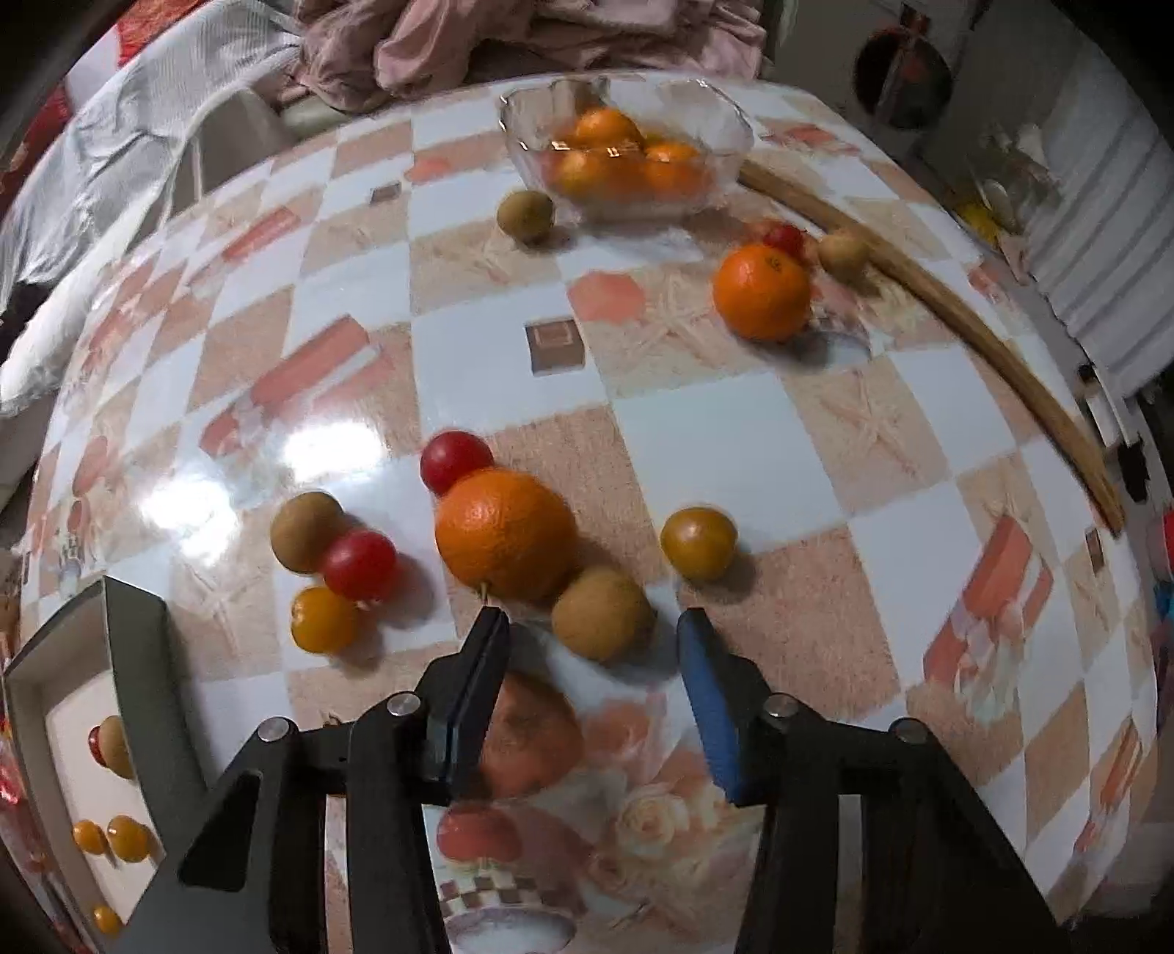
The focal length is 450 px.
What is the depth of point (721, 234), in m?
0.19
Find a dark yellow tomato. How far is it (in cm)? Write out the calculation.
Position in the image: (698, 543)
Opposite edges: (672, 514), (728, 570)
Size in pixels = sqrt((728 - 672)**2 + (570 - 514)**2) = 79 px
Actual size ~ 2.2 cm
Depth = focal length * actual size / size in pixels = 450 * 2.2 / 79 = 12.5 cm
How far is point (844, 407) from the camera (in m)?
0.15
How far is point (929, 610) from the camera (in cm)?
12.6
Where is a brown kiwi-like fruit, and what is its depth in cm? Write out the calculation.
Position in the image: (602, 613)
Opposite edges: (577, 655), (636, 580)
Size in pixels = sqrt((636 - 577)**2 + (655 - 580)**2) = 95 px
Actual size ~ 2.4 cm
Depth = focal length * actual size / size in pixels = 450 * 2.4 / 95 = 11.4 cm
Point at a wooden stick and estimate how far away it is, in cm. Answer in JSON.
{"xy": [954, 315], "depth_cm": 16.4}
